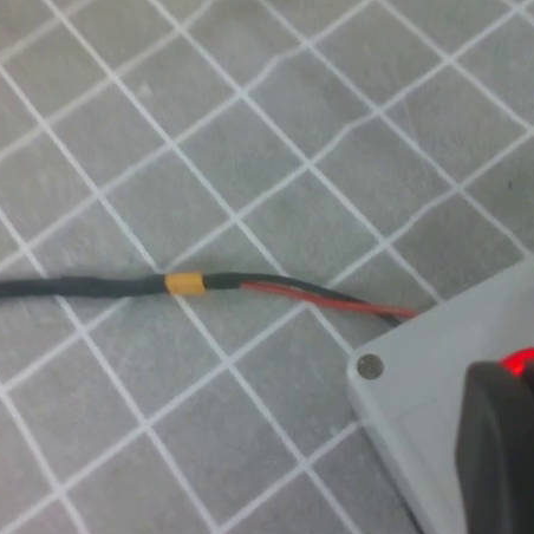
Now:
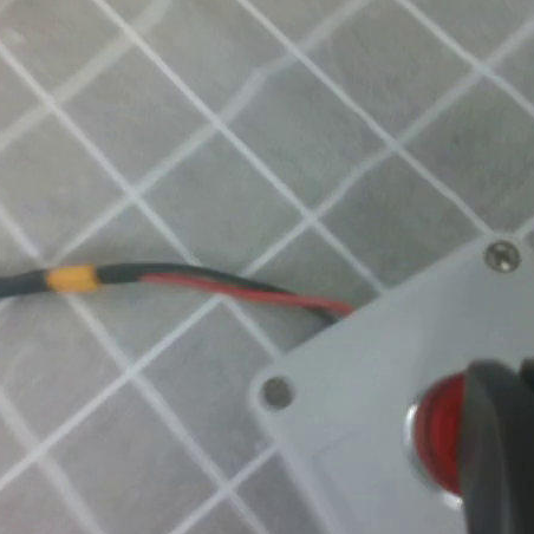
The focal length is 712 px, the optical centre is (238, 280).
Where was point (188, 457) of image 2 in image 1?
[273, 436]
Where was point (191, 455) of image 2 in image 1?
[276, 434]
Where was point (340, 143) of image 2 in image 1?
[412, 185]
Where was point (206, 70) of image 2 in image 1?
[300, 122]
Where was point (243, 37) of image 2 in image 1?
[333, 98]
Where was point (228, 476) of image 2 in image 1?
[306, 454]
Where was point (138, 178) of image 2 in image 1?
[241, 206]
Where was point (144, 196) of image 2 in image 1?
[244, 220]
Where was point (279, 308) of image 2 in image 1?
[355, 317]
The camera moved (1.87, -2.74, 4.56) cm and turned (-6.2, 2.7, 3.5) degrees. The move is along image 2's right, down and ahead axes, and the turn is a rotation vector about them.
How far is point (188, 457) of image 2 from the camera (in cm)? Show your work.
In image 1: (273, 436)
Lens distortion: small
Corrected for the turn = (273, 436) rotated by (6.2, -2.7, -3.5) degrees = (246, 355)
Parallax in y = 355 − 457 = -102 px
Pixels from centre = 355 − 280 = 75 px
Depth = (focal length × move down − pixels from centre × move ahead) / parallax = (712 × (-2.74) − 75 × 4.56) / (-102) = (-1950.88 − 342) / (-102) = -2292.88 / (-102) = 22.5 cm
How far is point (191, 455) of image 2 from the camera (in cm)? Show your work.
In image 1: (276, 434)
Lens distortion: small
Corrected for the turn = (276, 434) rotated by (6.2, -2.7, -3.5) degrees = (249, 353)
Parallax in y = 353 − 455 = -102 px
Pixels from centre = 353 − 280 = 73 px
Depth = (focal length × move down − pixels from centre × move ahead) / parallax = (712 × (-2.74) − 73 × 4.56) / (-102) = (-1950.88 − 332.88) / (-102) = -2283.76 / (-102) = 22.4 cm
